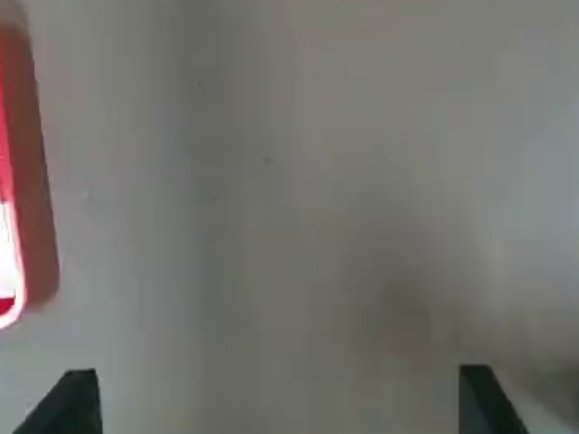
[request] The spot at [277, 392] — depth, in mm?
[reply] 642 mm
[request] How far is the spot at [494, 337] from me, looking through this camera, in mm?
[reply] 606 mm
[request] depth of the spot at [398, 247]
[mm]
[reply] 604 mm
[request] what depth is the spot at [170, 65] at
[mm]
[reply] 603 mm
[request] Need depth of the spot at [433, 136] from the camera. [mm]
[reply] 583 mm
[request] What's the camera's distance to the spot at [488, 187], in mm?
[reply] 584 mm
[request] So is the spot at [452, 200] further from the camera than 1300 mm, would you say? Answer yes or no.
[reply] no
